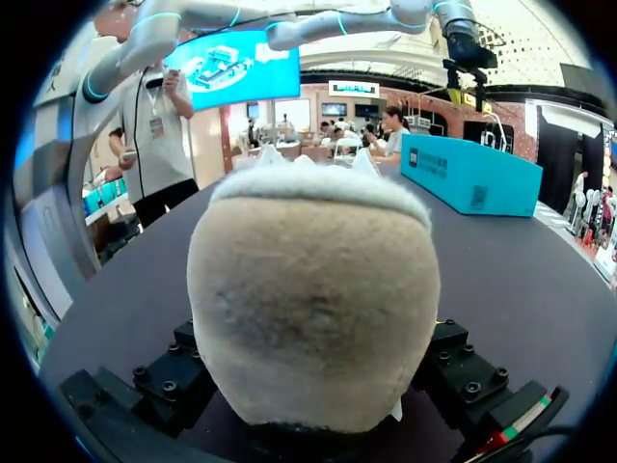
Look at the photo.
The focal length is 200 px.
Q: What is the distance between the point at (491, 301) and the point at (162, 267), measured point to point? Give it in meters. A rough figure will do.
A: Around 0.38 meters, point to point.
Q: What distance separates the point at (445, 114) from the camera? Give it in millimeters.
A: About 4753 millimeters from the camera.
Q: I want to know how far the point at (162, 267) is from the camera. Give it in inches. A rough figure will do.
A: It's 8 inches away.
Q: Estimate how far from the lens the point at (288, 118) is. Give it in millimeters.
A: Estimated at 5363 millimeters.
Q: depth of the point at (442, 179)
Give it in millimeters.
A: Roughly 376 millimeters from the viewpoint.
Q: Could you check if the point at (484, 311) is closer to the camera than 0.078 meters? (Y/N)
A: N
